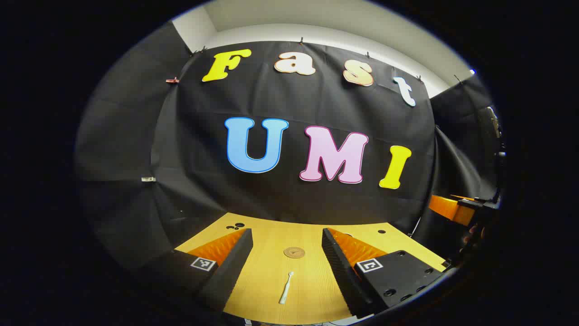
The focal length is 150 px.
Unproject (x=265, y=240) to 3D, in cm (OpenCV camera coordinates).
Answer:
(-10.9, 38.3, 57.6)

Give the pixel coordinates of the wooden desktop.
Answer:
(312, 280)

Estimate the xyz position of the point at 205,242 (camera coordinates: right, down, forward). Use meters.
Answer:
(-0.345, 0.359, 0.445)

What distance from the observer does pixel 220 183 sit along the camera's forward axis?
734 mm

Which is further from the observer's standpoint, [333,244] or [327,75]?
[327,75]

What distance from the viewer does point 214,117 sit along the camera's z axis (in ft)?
2.27

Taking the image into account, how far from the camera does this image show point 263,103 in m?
0.70

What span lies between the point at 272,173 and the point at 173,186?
57.7 cm

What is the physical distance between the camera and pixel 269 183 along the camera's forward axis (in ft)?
2.47

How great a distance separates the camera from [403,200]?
29.43 inches

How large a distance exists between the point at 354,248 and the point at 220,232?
65.8 cm

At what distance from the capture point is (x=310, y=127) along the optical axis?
0.71 m

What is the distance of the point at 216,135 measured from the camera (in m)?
0.69

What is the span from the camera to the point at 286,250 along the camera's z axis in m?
0.52

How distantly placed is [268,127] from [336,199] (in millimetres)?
575

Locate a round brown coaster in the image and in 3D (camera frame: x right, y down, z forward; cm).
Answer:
(294, 252), at (2.1, 40.7, 50.4)

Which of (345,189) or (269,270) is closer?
(269,270)

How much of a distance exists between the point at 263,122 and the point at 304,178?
1.266ft

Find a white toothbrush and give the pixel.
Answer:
(287, 287)

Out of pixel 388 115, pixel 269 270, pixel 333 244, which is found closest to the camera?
pixel 333 244
